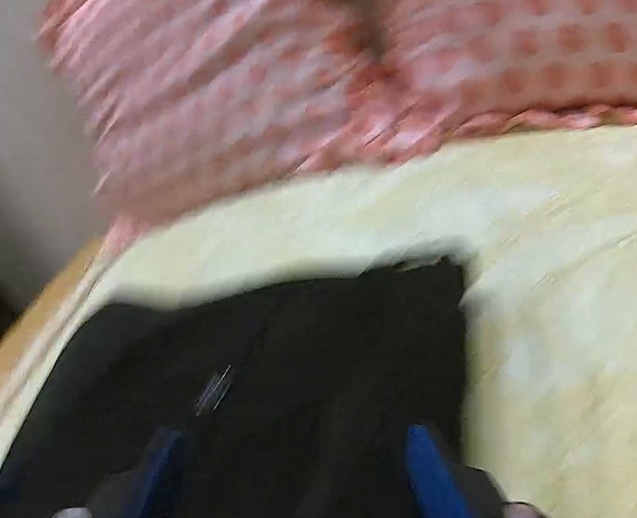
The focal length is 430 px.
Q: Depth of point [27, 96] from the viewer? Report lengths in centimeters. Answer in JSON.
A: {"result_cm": 67.5}
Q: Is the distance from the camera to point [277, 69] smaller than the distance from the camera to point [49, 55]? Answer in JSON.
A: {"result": true}
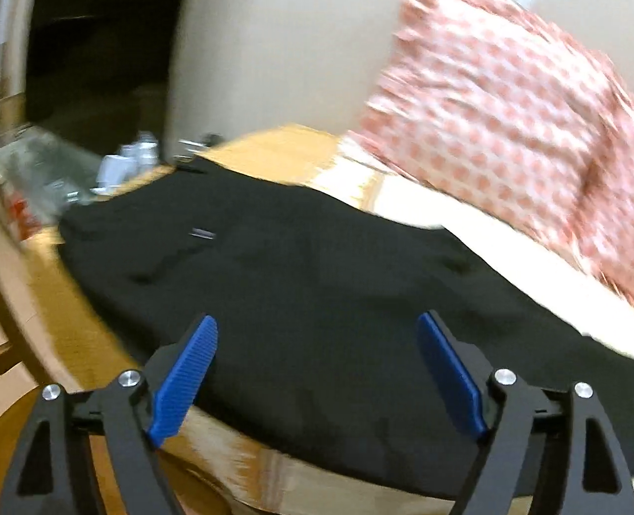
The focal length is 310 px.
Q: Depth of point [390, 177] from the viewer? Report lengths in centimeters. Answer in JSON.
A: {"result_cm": 50.0}
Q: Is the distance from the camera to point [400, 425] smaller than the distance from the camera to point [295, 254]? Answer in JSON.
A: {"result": true}
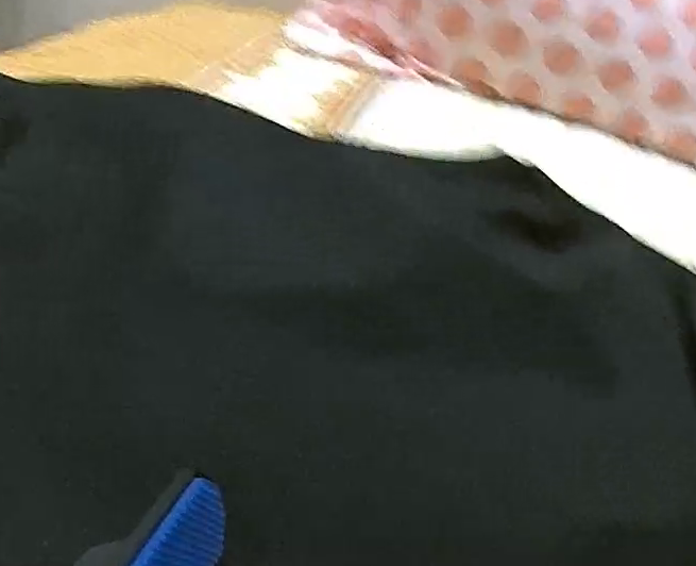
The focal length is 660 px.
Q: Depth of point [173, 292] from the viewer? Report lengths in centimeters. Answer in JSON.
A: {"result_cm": 18.9}
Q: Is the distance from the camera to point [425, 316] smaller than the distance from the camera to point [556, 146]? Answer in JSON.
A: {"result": true}
